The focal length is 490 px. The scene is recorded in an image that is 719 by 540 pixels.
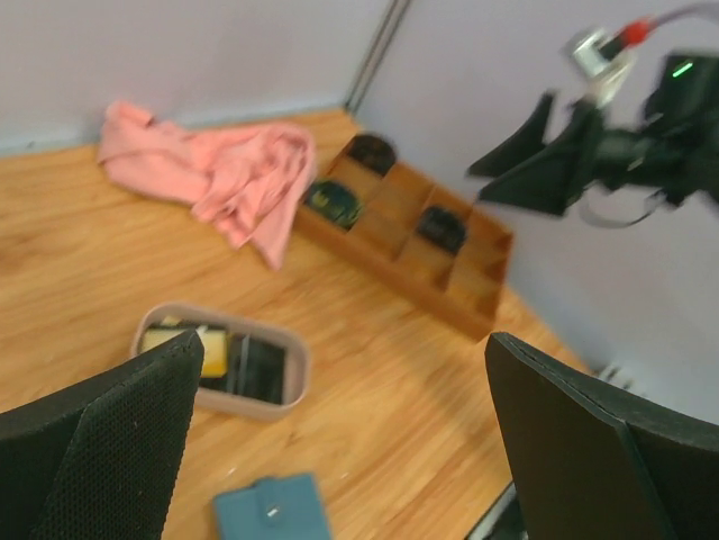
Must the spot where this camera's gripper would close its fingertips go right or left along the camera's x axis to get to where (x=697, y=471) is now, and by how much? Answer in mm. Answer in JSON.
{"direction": "right", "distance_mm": 46}

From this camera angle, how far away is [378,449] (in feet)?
1.897

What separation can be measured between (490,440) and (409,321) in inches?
7.79

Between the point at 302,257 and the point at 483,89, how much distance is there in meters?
0.449

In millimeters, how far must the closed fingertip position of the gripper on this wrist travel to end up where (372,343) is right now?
529

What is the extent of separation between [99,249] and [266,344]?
23.8cm

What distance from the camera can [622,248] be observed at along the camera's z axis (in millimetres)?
790

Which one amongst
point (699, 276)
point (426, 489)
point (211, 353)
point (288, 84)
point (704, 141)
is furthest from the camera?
point (288, 84)

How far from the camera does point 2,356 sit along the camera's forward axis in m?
0.469

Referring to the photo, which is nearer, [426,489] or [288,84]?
[426,489]

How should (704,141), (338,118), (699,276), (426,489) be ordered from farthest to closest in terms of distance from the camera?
(338,118)
(699,276)
(426,489)
(704,141)

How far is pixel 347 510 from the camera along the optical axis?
0.520 metres

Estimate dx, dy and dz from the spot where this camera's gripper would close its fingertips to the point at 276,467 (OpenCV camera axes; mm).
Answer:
(-84, 192, 366)

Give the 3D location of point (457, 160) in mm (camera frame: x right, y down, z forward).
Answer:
(188, -211, 941)

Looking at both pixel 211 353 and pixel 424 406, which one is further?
pixel 424 406

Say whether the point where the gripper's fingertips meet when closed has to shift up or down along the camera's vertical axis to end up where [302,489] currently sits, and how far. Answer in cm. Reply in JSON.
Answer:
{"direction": "down", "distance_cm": 20.6}

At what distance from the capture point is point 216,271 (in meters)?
0.636

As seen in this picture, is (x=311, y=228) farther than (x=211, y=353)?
Yes

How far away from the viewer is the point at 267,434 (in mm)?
533

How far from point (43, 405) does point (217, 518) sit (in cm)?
42.9

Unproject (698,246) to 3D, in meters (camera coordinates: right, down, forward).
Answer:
(0.496, -0.034, 0.717)

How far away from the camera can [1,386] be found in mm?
452

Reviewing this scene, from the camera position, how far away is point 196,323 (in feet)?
1.814

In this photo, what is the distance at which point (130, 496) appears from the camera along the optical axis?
0.097 metres

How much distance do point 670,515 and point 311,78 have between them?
964 millimetres

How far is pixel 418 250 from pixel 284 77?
40.8 cm

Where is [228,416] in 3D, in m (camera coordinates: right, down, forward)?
(-0.144, 0.161, 0.527)
